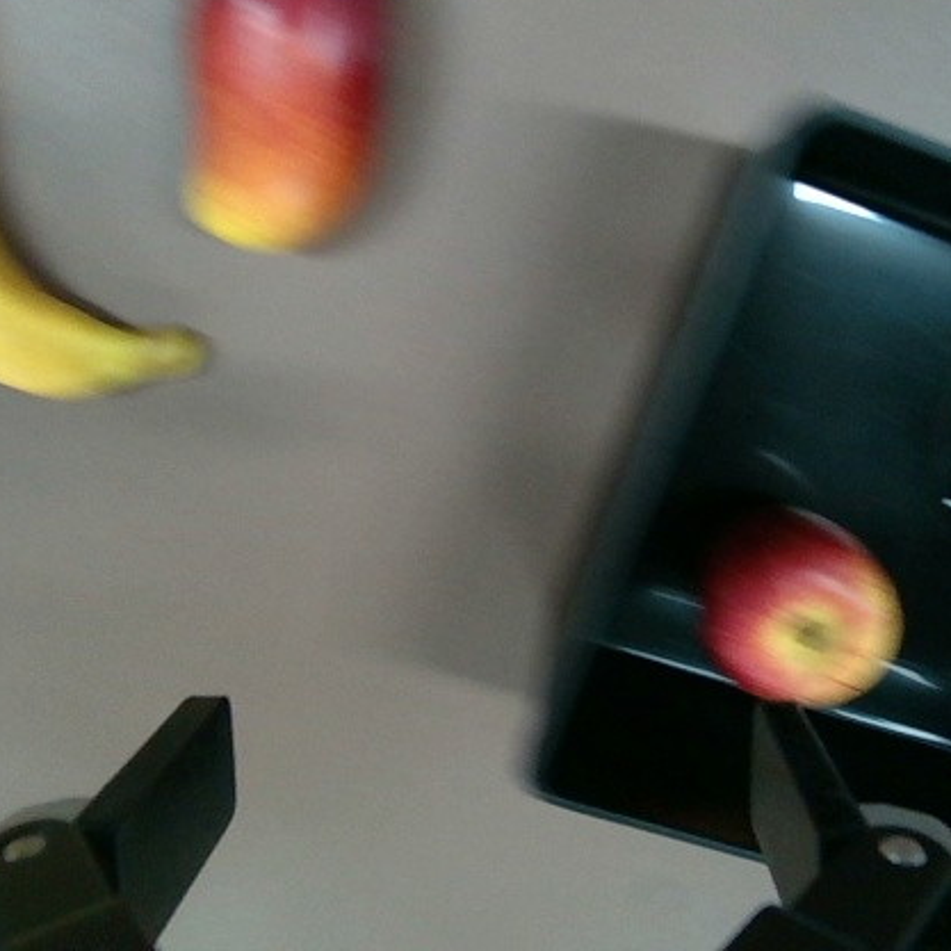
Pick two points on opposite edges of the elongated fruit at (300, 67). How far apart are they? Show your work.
Physical size: about 6.2 cm
Opposite edges: (190, 67), (384, 67)
Size in the image = 384 - 190 = 194 px
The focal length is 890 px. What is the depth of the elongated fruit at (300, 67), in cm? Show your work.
Depth = focal length * physical size / size in the image = 890 * 6.2 / 194 = 28.4 cm
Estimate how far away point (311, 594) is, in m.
0.391
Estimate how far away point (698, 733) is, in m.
0.374
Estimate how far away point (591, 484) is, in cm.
37.8
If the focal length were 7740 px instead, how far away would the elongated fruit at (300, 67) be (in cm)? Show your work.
Depth = focal length * physical size / size in the image = 7740 * 6.2 / 194 = 247.4 cm
